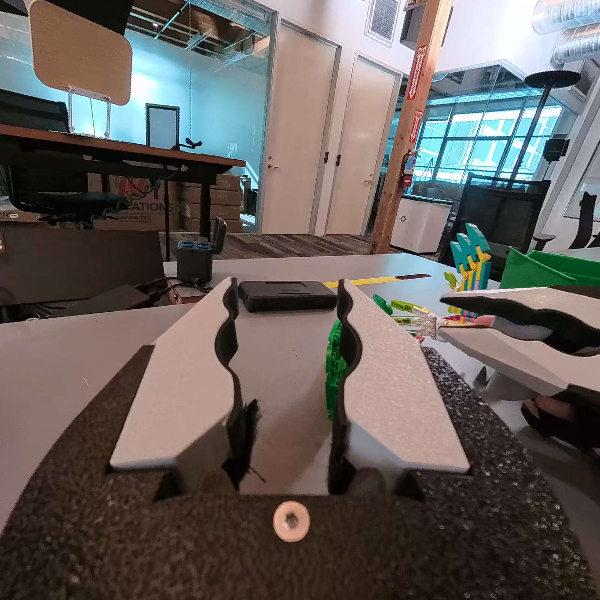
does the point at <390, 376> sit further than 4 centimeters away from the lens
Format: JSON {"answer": true}
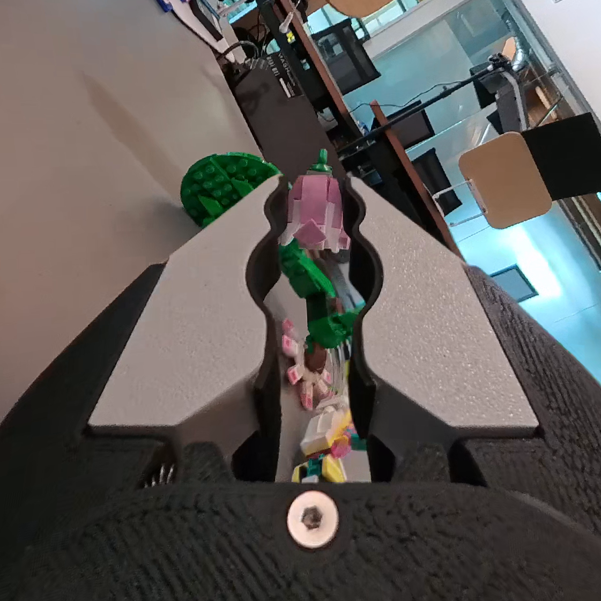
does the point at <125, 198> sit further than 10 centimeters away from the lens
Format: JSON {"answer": true}
